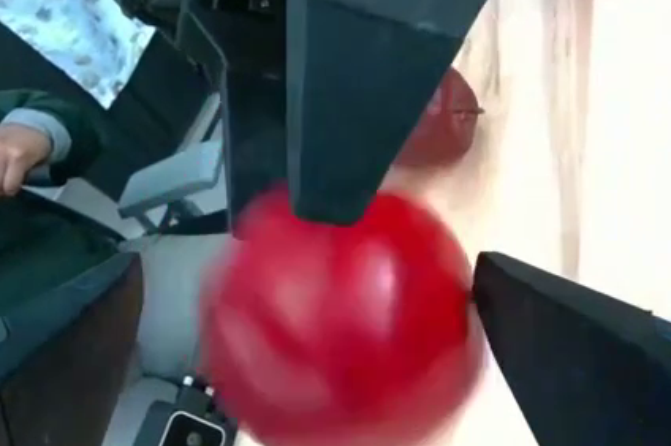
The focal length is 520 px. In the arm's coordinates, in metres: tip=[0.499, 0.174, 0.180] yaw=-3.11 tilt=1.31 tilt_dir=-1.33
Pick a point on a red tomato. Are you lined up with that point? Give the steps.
Red tomato: pixel (344, 340)
Going straight down, the gripper lands at: (323, 281)
Error right in the picture ~ 0.001 m
Error up in the picture ~ -0.012 m
Picture right, in the arm's axes = (cos(yaw), sin(yaw)) = (cos(-3.11), sin(-3.11)) = (-1.000, -0.032)
Picture up, in the arm's axes = (-sin(yaw), cos(yaw)) = (0.032, -1.000)
Move = error right * picture right + error up * picture up = 0.001 * (-1.000, -0.032) + (-0.012) * (0.032, -1.000) = (-0.001, 0.012) m
New position = tip + move = (0.499, 0.174) + (-0.001, 0.012) = (0.498, 0.186) m
Length of the move = sqrt((-0.001)**2 + 0.012**2) = 0.012 m
Lined up (within 0.02 m)? 0.012 < 0.02, so yes
